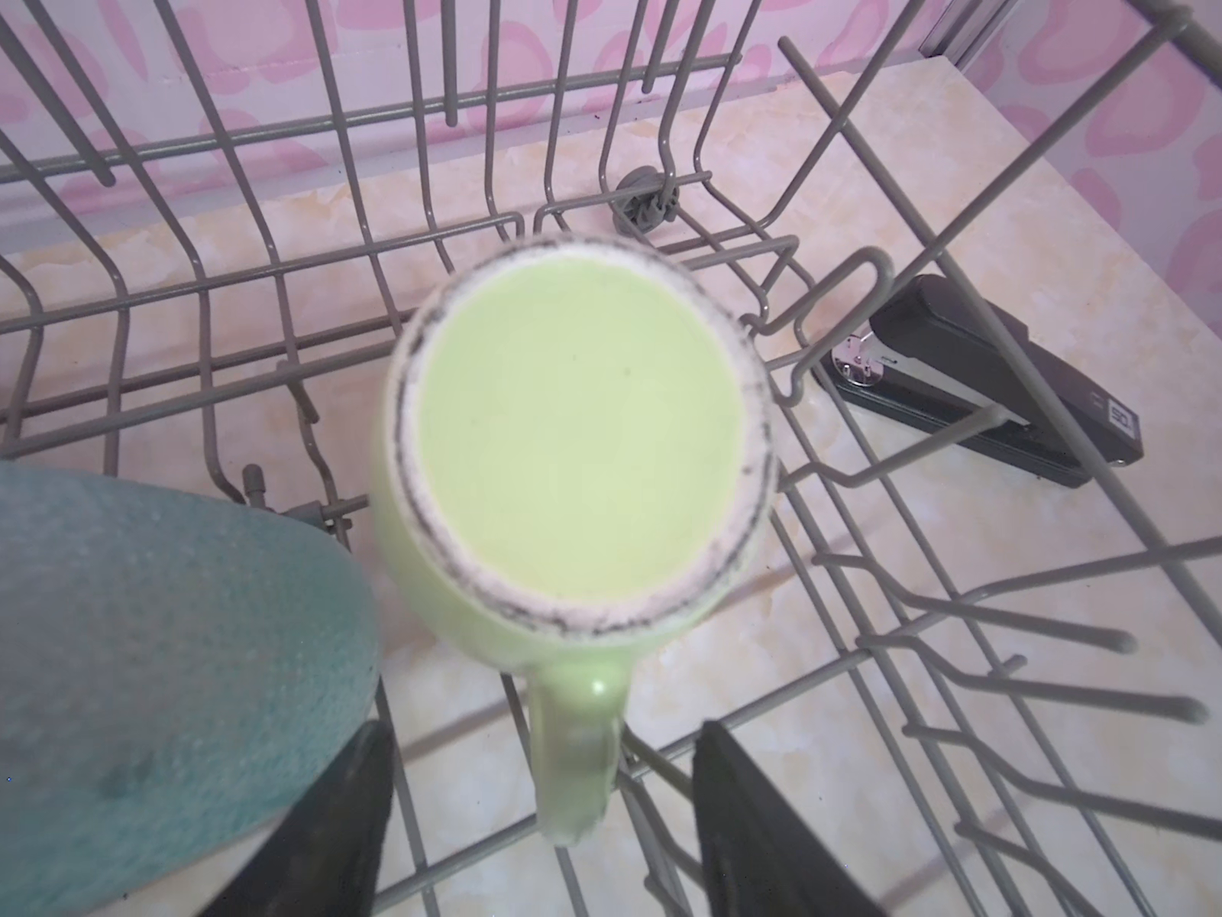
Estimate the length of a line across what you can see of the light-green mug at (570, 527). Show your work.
True span ≈ 5.2 cm
Opposite edges: (380, 417), (712, 610)
Apparent span = √((712 − 380)² + (610 − 417)²) = 384 px
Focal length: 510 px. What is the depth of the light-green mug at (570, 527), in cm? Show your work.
Depth = focal length × true span ÷ apparent span = 510 × 5.2 ÷ 384 = 6.9 cm
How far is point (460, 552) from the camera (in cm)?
6.8
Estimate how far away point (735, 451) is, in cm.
7.4
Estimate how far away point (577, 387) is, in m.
0.07
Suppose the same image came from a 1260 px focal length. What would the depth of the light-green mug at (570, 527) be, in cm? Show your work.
Depth = focal length × true span ÷ apparent span = 1260 × 5.2 ÷ 384 = 17.1 cm
